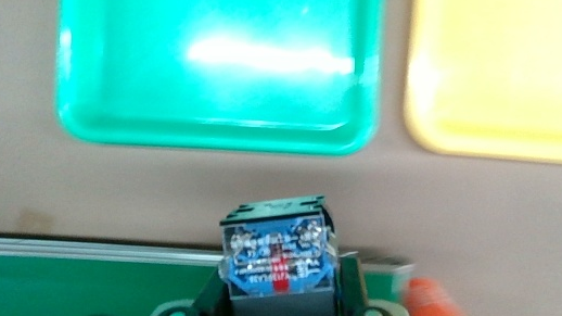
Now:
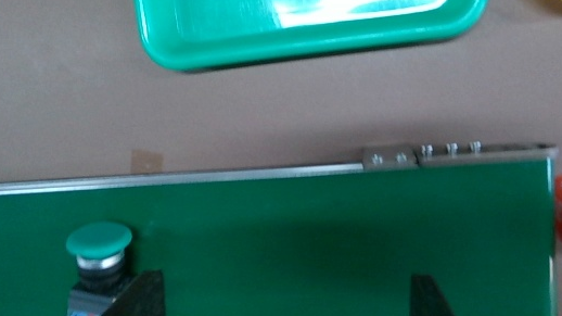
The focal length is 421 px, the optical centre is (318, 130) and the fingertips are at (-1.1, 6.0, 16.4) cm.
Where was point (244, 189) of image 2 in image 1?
[133, 271]
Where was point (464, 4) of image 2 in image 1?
[355, 134]
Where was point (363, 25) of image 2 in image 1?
[269, 134]
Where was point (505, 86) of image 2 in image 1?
[378, 199]
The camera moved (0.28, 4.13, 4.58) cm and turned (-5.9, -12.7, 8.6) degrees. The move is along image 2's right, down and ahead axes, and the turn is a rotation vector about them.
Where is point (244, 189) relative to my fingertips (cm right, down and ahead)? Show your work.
Same point in image 1: (133, 271)
Lens distortion: small
Corrected for the turn = (133, 271) rotated by (5.9, 12.7, -8.6) degrees = (257, 234)
Parallax in y = 234 - 189 = 45 px
Pixels from centre = 234 - 130 = 104 px
Depth = (focal length × move down - pixels from centre × move ahead) / parallax = (421 × 4.13 - 104 × 4.58) / 45 = (1738.73 - 476.32) / 45 = 1262.41 / 45 = 28.1 cm
Right of the camera = (x - centre x) × depth / focal length = (244 - 318) × 28.1 / 421 = -4.9 cm
Down from the camera = (y - centre y) × depth / focal length = (189 - 130) × 28.1 / 421 = 3.9 cm
From the fingertips = (right, down, depth) - fingertips = (-4.9, 3.9, 28.1) - (-1.1, 6.0, 16.4) = (-3.8, -2.1, 11.7) cm
Is that point where the fingertips would close? no
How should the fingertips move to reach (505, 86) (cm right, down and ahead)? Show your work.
Same point in image 1: (378, 199)
Lens distortion: small
Corrected for the turn = (378, 199) rotated by (5.9, 12.7, -8.6) degrees = (484, 140)
Parallax in y = 140 - 86 = 54 px
Pixels from centre = 140 - 130 = 10 px
Depth = (focal length × move down - pixels from centre × move ahead) / parallax = (421 × 4.13 - 10 × 4.58) / 54 = (1738.73 - 45.8) / 54 = 1692.93 / 54 = 31.4 cm
Right of the camera = (x - centre x) × depth / focal length = (505 - 318) × 31.4 / 421 = 13.9 cm
Down from the camera = (y - centre y) × depth / focal length = (86 - 130) × 31.4 / 421 = -3.3 cm
From the fingertips = (right, down, depth) - fingertips = (13.9, -3.3, 31.4) - (-1.1, 6.0, 16.4) = (15.0, -9.3, 15.0) cm
Is that point where the fingertips would close? no
